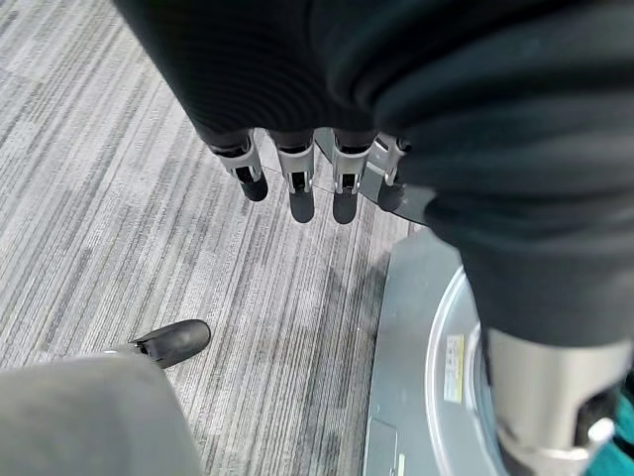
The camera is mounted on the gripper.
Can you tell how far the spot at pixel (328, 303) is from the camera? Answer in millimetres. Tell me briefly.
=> Looks like 618 millimeters.
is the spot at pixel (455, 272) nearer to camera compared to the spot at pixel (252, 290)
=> Yes
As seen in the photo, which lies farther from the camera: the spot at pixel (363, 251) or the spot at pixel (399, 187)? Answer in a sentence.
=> The spot at pixel (363, 251) is farther.
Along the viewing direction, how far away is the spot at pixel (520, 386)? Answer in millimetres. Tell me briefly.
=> 74 millimeters from the camera.
